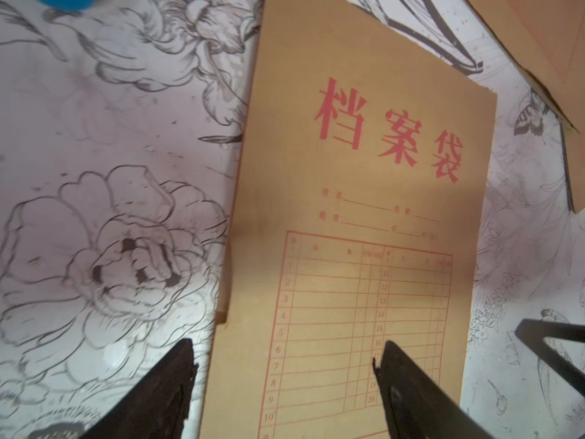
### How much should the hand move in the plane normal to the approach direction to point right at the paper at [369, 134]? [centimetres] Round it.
right: 6 centimetres, up: 5 centimetres

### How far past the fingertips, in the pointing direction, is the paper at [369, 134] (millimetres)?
roughly 129 millimetres

